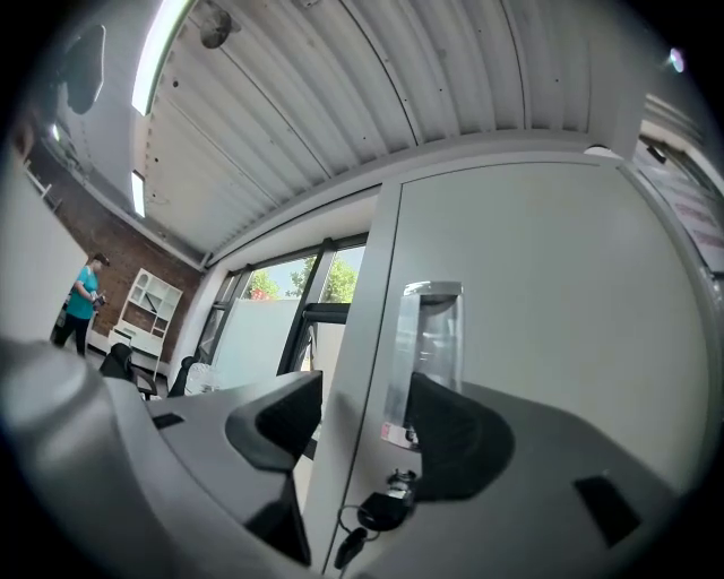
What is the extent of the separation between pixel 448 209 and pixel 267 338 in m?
1.709

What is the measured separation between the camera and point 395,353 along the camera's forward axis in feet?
0.343

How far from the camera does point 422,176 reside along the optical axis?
0.184 meters

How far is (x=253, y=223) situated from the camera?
189.2 cm

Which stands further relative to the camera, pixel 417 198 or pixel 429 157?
pixel 429 157

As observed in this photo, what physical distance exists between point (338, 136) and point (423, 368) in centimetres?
140.5

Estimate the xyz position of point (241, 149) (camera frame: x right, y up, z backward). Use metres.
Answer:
(-1.063, 1.204, -1.026)

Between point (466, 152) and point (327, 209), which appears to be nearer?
point (466, 152)

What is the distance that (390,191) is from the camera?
19.7 centimetres

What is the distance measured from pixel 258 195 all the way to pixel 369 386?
2.096 m

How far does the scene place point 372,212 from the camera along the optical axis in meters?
1.164

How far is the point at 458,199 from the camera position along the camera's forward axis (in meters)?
0.145

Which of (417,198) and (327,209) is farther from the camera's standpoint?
(327,209)

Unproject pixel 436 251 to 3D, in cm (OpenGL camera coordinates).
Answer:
(5.6, 3.0, -12.8)

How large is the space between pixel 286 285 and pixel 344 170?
1.219 m

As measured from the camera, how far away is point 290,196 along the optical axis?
149.1 centimetres

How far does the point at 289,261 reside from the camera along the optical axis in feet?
6.078

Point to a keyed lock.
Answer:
(379, 512)

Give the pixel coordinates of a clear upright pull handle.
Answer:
(428, 346)
